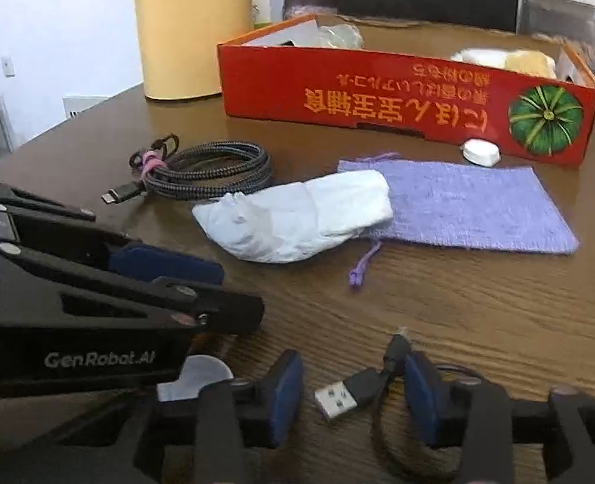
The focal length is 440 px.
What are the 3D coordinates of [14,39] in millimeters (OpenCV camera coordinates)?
(-978, -675, 1168)

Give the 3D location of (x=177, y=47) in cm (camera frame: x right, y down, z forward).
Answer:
(-13.1, -20.4, 42.9)

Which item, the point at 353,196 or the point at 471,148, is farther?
the point at 471,148

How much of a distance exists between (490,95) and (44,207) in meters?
0.292

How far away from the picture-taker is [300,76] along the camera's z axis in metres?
0.349

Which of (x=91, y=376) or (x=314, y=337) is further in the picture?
(x=314, y=337)

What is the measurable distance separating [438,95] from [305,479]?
0.279 m

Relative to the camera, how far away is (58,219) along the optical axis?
0.498 ft

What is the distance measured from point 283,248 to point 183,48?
1.049 ft

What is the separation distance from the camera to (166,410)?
0.087m

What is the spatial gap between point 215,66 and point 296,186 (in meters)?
0.259

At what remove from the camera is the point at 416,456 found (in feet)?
0.439

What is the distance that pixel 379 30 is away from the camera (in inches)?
19.70

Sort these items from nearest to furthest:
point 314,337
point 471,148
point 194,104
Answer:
point 314,337, point 471,148, point 194,104

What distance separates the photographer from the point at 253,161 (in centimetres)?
27.8

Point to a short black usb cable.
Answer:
[357,391]

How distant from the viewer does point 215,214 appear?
0.241 metres

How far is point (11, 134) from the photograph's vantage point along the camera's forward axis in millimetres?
1458
